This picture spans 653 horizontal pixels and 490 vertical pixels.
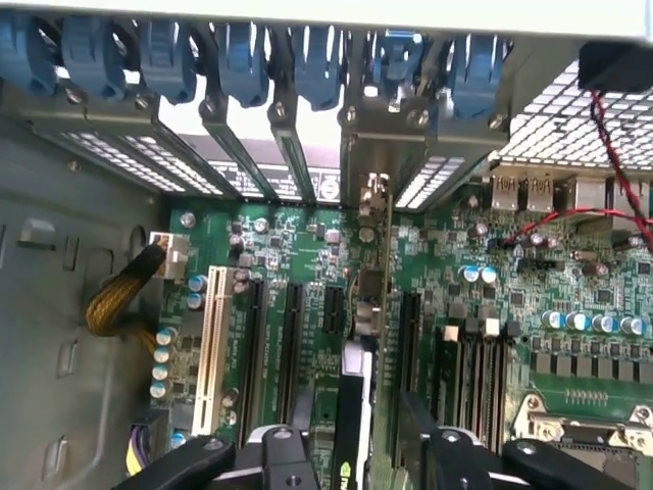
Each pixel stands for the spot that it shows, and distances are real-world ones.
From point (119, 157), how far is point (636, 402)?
0.900 ft

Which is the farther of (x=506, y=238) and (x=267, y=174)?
(x=506, y=238)

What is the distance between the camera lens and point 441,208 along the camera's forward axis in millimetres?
222

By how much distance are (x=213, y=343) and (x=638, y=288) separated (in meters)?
0.228

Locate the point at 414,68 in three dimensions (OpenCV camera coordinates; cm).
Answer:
(2.4, -4.9, 10.7)

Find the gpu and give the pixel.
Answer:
[359,407]

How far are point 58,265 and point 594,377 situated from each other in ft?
0.838

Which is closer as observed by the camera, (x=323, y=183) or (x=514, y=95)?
(x=514, y=95)

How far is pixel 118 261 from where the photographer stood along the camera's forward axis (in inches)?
7.60

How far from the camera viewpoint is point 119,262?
194 mm

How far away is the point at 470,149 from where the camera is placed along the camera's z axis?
0.387 ft

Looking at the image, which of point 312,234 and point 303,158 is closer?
point 303,158

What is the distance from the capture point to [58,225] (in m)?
0.150

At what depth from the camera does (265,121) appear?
121 millimetres

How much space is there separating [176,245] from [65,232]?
0.059m

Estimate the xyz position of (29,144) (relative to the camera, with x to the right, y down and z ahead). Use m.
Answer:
(-0.099, -0.035, 0.132)

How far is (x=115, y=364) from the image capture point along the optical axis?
195 mm

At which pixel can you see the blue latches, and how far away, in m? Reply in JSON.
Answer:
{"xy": [241, 55], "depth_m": 0.100}

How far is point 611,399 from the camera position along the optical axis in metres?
0.208
